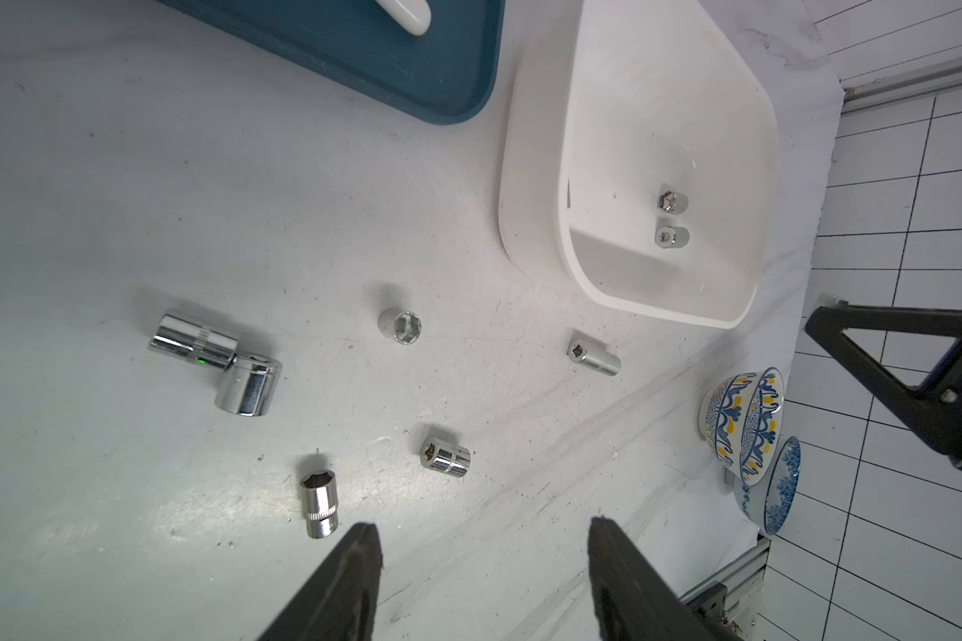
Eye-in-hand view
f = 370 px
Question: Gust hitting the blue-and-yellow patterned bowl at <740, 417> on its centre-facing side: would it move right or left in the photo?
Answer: right

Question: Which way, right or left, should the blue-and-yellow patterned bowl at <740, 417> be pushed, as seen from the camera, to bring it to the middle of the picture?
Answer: left

